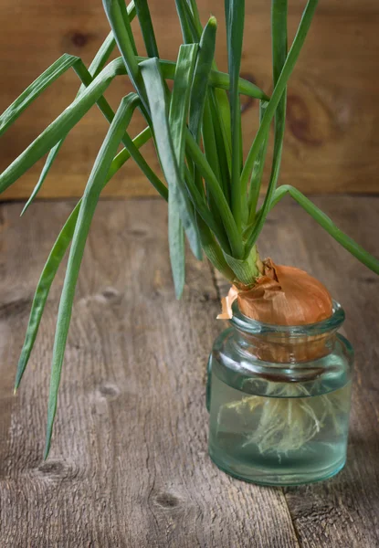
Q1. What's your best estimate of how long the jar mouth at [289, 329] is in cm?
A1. 6.0

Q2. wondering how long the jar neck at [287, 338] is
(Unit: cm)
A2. 5.5

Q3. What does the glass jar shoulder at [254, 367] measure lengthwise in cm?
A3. 7.9

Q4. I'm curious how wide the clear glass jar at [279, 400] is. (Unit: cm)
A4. 8.0

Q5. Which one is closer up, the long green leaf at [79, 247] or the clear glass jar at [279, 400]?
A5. long green leaf

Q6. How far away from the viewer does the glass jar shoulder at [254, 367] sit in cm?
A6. 67.1

